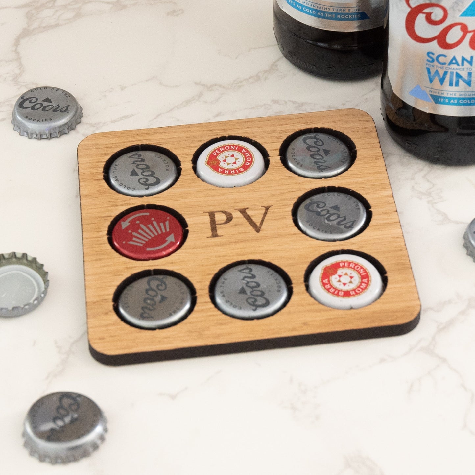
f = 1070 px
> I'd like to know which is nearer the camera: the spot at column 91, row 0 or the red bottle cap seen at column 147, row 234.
The red bottle cap seen at column 147, row 234
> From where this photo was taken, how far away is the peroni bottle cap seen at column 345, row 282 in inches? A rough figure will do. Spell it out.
Seventeen inches
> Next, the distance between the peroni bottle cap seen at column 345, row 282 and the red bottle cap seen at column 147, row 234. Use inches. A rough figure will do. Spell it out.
Three inches
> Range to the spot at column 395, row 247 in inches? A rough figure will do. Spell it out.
Seventeen inches
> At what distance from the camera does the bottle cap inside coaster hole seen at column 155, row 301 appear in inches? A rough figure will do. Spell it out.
Seventeen inches
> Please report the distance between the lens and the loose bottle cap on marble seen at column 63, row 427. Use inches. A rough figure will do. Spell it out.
Fifteen inches
